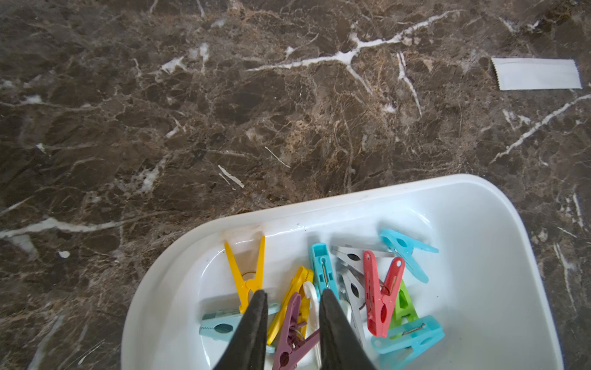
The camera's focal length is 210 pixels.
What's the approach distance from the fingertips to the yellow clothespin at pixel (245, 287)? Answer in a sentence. Ignoring sideways offset, the yellow clothespin at pixel (245, 287) is ahead of the fingertips along the tool axis by 3.4 cm.
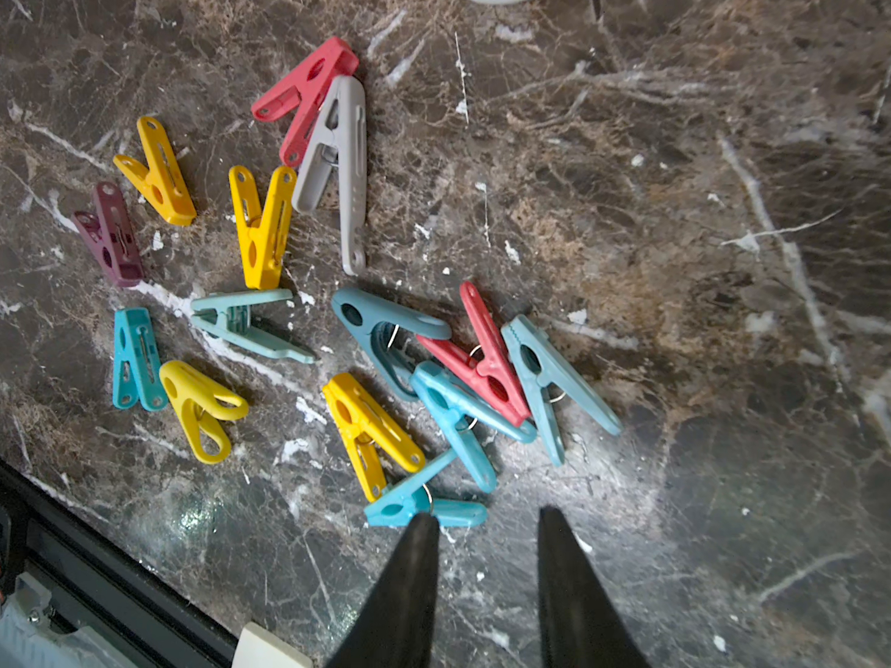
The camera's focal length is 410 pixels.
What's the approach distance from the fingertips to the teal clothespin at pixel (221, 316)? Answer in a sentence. Ignoring sideways offset, the teal clothespin at pixel (221, 316) is ahead of the fingertips along the tool axis by 11.4 cm.
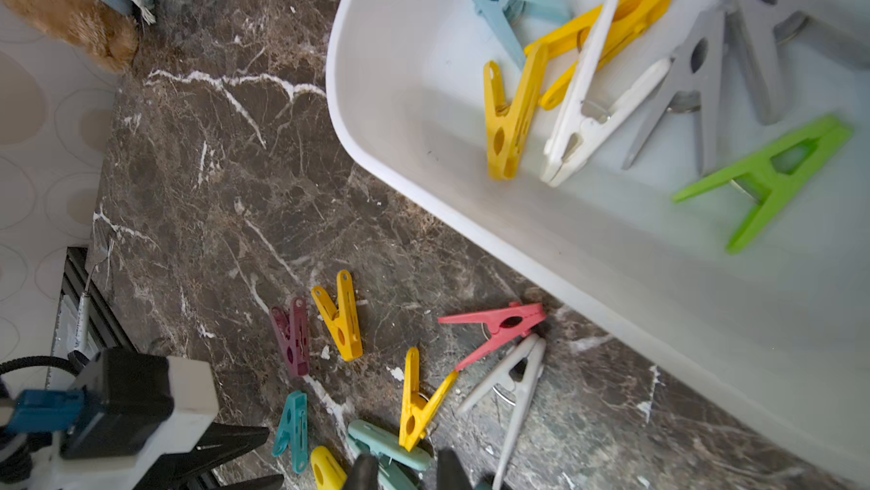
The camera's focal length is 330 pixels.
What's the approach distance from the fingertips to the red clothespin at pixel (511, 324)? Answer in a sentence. Ignoring sideways offset, the red clothespin at pixel (511, 324) is ahead of the fingertips along the tool axis by 8.0 cm.
